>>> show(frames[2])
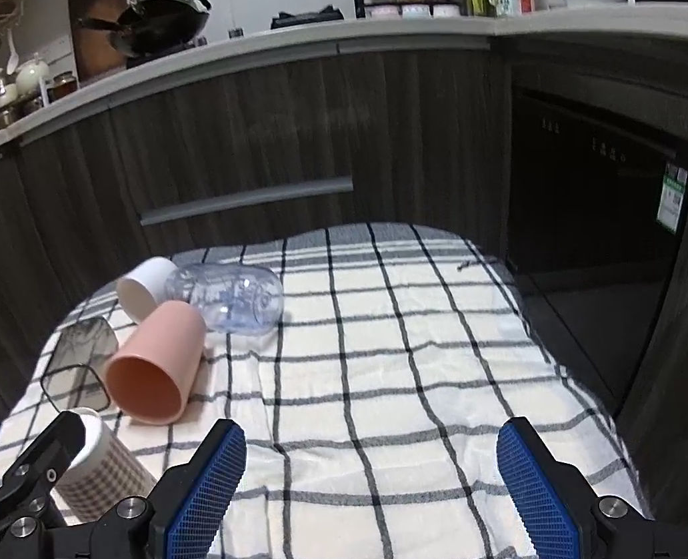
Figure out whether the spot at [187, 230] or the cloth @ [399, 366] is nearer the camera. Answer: The cloth @ [399, 366].
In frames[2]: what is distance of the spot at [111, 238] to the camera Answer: 1.067 metres.
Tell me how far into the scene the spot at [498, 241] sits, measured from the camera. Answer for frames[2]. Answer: 1.096 metres.
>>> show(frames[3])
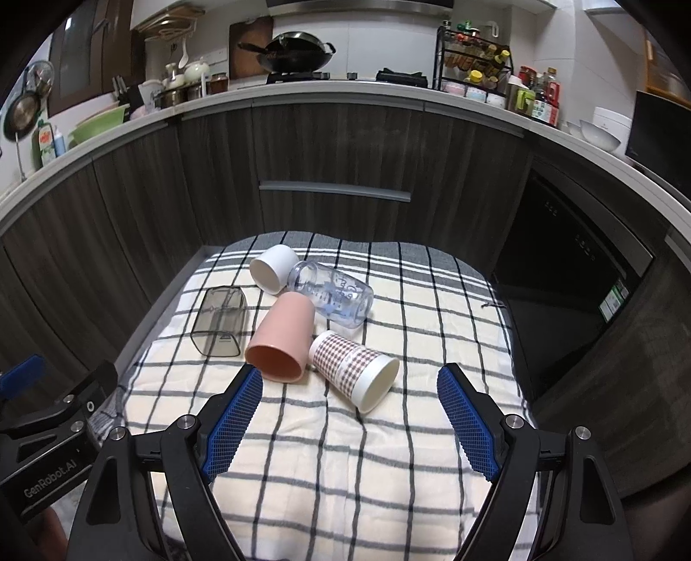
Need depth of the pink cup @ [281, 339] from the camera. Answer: 0.291 metres.
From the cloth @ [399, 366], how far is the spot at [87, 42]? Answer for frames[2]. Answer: 1.742 metres.
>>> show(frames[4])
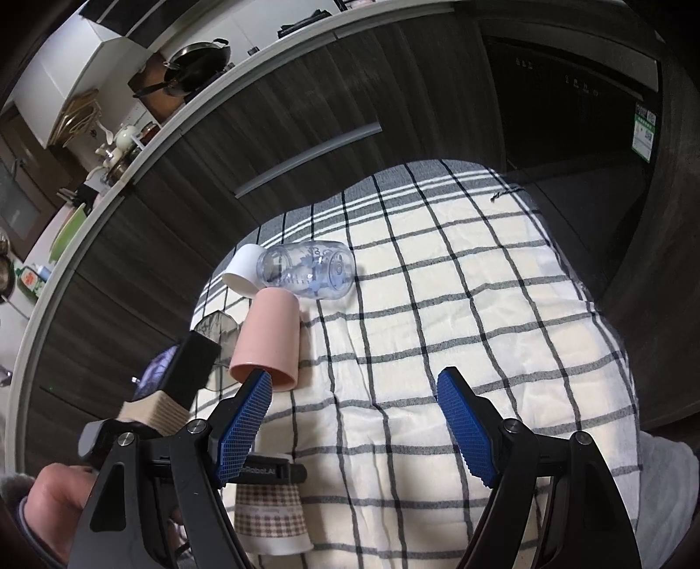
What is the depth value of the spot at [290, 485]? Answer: 0.183 metres.
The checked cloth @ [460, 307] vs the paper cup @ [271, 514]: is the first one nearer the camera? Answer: No.
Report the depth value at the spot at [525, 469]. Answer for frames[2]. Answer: 0.089 metres.
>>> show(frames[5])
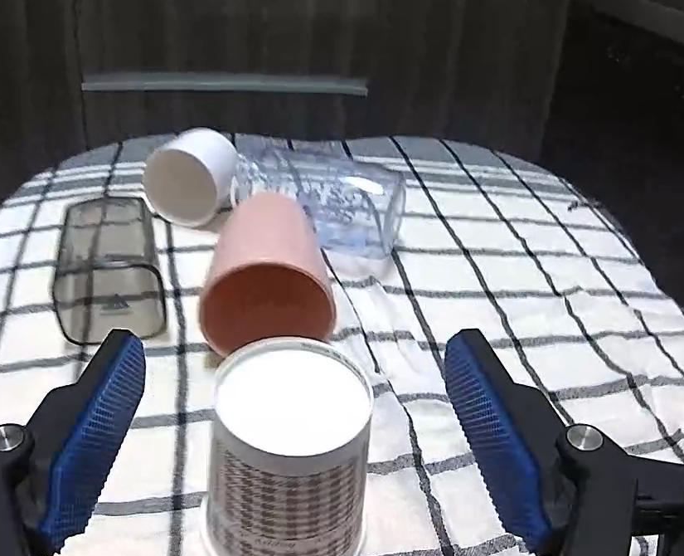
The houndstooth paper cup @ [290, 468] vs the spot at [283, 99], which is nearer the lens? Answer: The houndstooth paper cup @ [290, 468].
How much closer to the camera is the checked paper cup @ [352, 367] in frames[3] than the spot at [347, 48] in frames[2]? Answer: 0.571 metres.
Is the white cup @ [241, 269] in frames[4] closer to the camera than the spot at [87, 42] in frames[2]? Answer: Yes.
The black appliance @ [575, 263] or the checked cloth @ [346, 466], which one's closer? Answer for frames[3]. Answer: The checked cloth.
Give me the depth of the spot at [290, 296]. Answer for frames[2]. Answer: 0.466 metres.
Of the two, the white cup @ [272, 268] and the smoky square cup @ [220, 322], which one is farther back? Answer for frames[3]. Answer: The white cup.
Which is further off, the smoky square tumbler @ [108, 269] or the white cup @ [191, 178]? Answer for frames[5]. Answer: The white cup.
